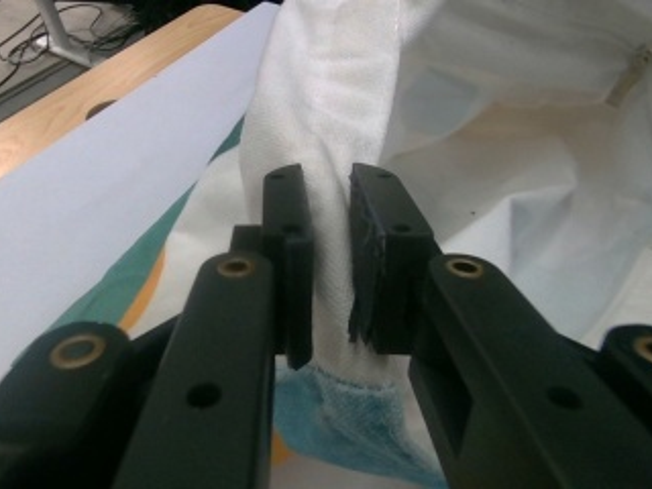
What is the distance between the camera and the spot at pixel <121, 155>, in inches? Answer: Its depth is about 14in.
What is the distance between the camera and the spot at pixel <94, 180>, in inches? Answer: Its depth is about 13in.
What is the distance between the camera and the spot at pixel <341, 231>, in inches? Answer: Its depth is about 4in.
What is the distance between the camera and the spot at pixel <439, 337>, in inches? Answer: Its depth is about 3in.
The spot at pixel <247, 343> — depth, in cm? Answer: That's 6cm.
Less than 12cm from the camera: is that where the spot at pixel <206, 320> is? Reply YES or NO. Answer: YES
